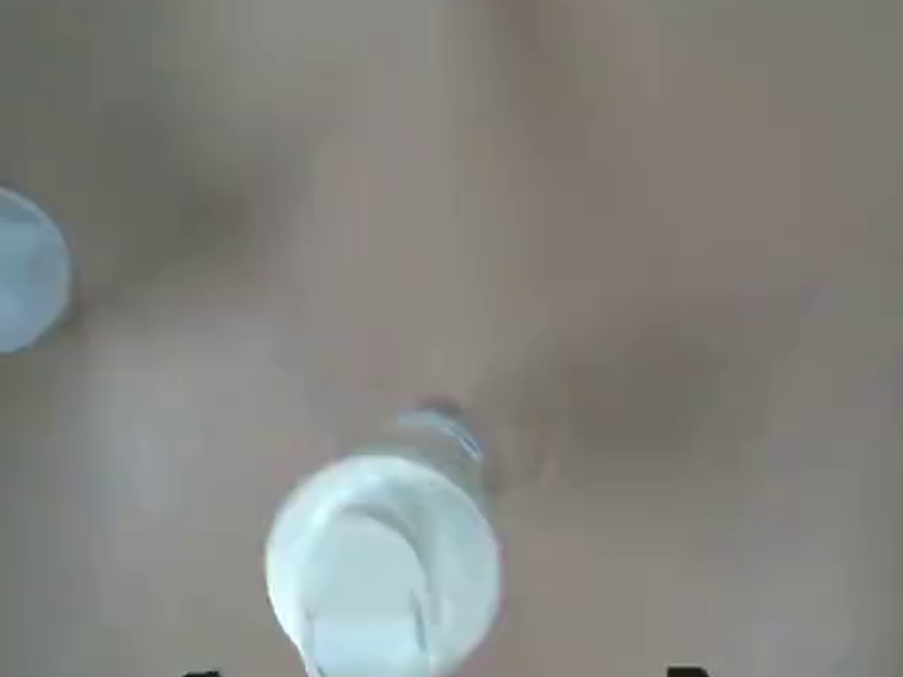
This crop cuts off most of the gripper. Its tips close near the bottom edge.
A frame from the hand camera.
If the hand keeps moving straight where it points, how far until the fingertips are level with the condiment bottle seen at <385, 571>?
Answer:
About 6.3 cm, forward only.
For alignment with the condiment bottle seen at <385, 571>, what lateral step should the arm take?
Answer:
Should be 2.3 cm left.
